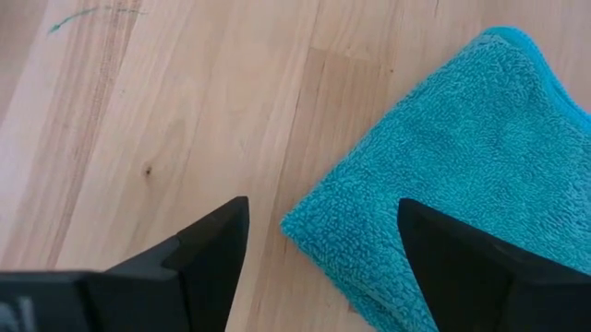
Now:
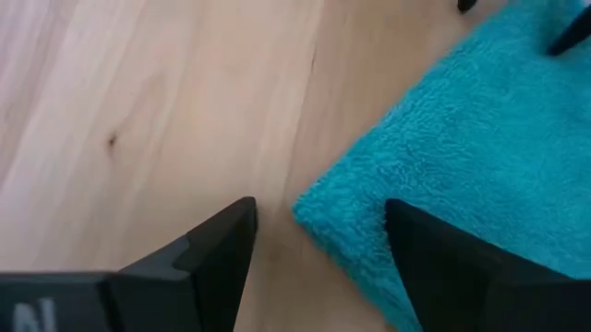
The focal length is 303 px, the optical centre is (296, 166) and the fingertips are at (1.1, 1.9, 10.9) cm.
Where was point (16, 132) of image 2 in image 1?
[82, 166]
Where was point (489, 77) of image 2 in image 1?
[434, 115]
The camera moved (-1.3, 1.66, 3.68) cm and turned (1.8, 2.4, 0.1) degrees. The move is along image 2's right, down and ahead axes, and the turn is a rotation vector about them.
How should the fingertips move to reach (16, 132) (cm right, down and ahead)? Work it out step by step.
Same point in image 1: (82, 166)
Lens distortion: small
Corrected for the turn = (82, 166) rotated by (-1.8, -2.4, -0.1) degrees = (62, 176)
Disparity in x = 62 - 16 = 46 px
Pixels from centre = 62 - 296 = -234 px
Depth = (focal length * move right - pixels from centre * move ahead) / disparity = (303 * (-1.3) - (-234) * 3.68) / 46 = (-393.9 - (-861.12)) / 46 = 467.22 / 46 = 10.2 cm
Right of the camera ~ -9.6 cm
Down from the camera ~ -1.2 cm
From the fingertips = (right, down, depth) - fingertips = (-9.6, -1.2, 10.2) - (1.1, 1.9, 10.9) = (-10.7, -3.1, -0.7) cm
Between the fingers? no
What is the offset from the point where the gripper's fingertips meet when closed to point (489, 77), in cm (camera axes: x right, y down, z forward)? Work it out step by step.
Same point in image 1: (434, 115)
Lens distortion: small
Corrected for the turn = (434, 115) rotated by (-1.8, -2.4, -0.1) degrees = (418, 125)
Disparity in x = 418 - 489 = -71 px
Pixels from centre = 418 - 296 = 122 px
Depth = (focal length * move right - pixels from centre * move ahead) / disparity = (303 * (-1.3) - 122 * 3.68) / (-71) = (-393.9 - 448.96) / (-71) = -842.86 / (-71) = 11.9 cm
Right of the camera ~ 7.7 cm
Down from the camera ~ -3.6 cm
From the fingertips = (right, down, depth) - fingertips = (7.7, -3.6, 11.9) - (1.1, 1.9, 10.9) = (6.6, -5.5, 1.0) cm
Between the fingers? no
